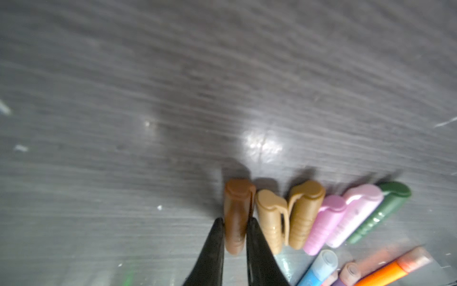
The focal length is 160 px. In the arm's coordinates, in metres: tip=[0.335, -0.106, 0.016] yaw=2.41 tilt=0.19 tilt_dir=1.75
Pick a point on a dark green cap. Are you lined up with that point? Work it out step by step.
Dark green cap: pixel (385, 210)
Spot straight below the gripper: (233, 229)
Gap right in the picture: about 0.099 m
Gap up in the picture: about 0.000 m
Picture right, in the arm's axes = (cos(yaw), sin(yaw)) = (cos(2.41), sin(2.41)) = (-0.744, 0.668)
Picture up, in the arm's axes = (-sin(yaw), cos(yaw)) = (-0.668, -0.744)
Move = gap right * picture right + gap up * picture up = 0.099 * (-0.744, 0.668) + 0.000 * (-0.668, -0.744) = (-0.074, 0.066) m
Goal = tip + move = (0.335, -0.106) + (-0.074, 0.066) = (0.261, -0.040) m
Distance to move = sqrt((-0.074)^2 + 0.066^2) = 0.099 m
Lined up (within 0.02 m)? 0.099 >= 0.02, so no
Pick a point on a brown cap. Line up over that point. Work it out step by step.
Brown cap: pixel (237, 210)
Spot straight below the gripper: (233, 229)
Gap right in the picture: about 0.003 m
Gap up in the picture: about 0.021 m
Picture right, in the arm's axes = (cos(yaw), sin(yaw)) = (cos(2.41), sin(2.41)) = (-0.744, 0.668)
Picture up, in the arm's axes = (-sin(yaw), cos(yaw)) = (-0.668, -0.744)
Move = gap right * picture right + gap up * picture up = 0.003 * (-0.744, 0.668) + 0.021 * (-0.668, -0.744) = (-0.016, -0.014) m
Goal = tip + move = (0.335, -0.106) + (-0.016, -0.014) = (0.319, -0.120) m
Distance to move = sqrt((-0.016)^2 + (-0.014)^2) = 0.021 m
Lined up to begin with (within 0.02 m)? 0.021 >= 0.02, so no
